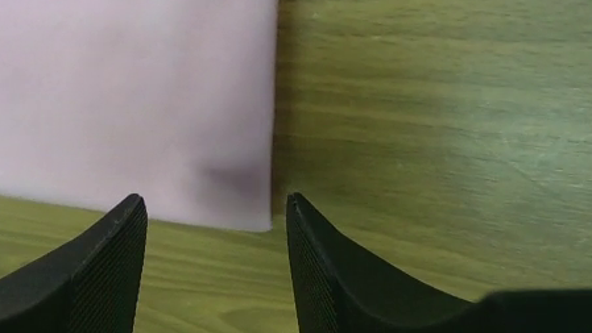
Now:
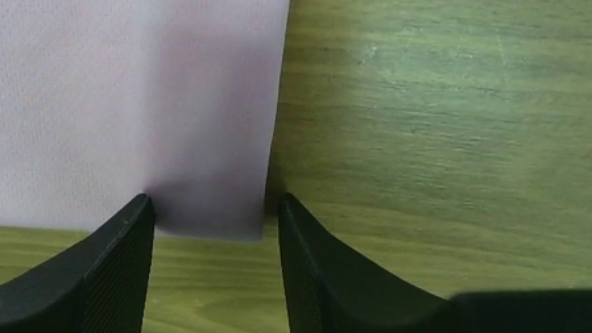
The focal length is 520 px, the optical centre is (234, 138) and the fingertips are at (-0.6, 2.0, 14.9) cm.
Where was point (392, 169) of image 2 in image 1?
[381, 197]
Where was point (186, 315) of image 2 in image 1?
[211, 319]
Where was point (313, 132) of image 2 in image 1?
[309, 160]
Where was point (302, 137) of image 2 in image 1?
[300, 165]
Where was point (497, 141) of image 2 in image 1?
[472, 176]
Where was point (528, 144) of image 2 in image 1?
[501, 180]
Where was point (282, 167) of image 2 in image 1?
[284, 181]
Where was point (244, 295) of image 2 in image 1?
[259, 305]
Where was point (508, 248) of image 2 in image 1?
[496, 279]
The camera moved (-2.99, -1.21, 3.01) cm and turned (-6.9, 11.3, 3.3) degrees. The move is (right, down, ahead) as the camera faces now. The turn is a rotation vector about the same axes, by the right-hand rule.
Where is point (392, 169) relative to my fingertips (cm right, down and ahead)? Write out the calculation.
Same point in image 1: (381, 197)
Lens distortion: small
Corrected for the turn = (381, 197) rotated by (6.9, -11.3, -3.3) degrees = (275, 128)
Disparity in x = 275 - 392 = -117 px
Pixels from centre = 275 - 234 = 41 px
Depth = (focal length * move right - pixels from centre * move ahead) / disparity = (520 * (-2.99) - 41 * 3.01) / (-117) = (-1554.8 - 123.41) / (-117) = -1678.21 / (-117) = 14.3 cm
Right of the camera = (x - centre x) * depth / focal length = (392 - 234) * 14.3 / 520 = 4.3 cm
Down from the camera = (y - centre y) * depth / focal length = (169 - 138) * 14.3 / 520 = 0.9 cm
Offset = (right, down, depth) - fingertips = (4.3, 0.9, 14.3) - (-0.6, 2.0, 14.9) = (4.9, -1.1, -0.6) cm
Is that point where the fingertips would close? maybe
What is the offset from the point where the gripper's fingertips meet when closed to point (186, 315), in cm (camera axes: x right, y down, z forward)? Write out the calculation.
Same point in image 1: (211, 319)
Lens distortion: small
Corrected for the turn = (211, 319) rotated by (6.9, -11.3, -3.3) degrees = (117, 259)
Disparity in x = 117 - 186 = -69 px
Pixels from centre = 117 - 234 = -117 px
Depth = (focal length * move right - pixels from centre * move ahead) / disparity = (520 * (-2.99) - (-117) * 3.01) / (-69) = (-1554.8 - (-352.17)) / (-69) = -1202.63 / (-69) = 17.4 cm
Right of the camera = (x - centre x) * depth / focal length = (186 - 234) * 17.4 / 520 = -1.6 cm
Down from the camera = (y - centre y) * depth / focal length = (315 - 138) * 17.4 / 520 = 5.9 cm
Offset = (right, down, depth) - fingertips = (-1.6, 5.9, 17.4) - (-0.6, 2.0, 14.9) = (-1.0, 3.9, 2.5) cm
Is that point where the fingertips would close? no
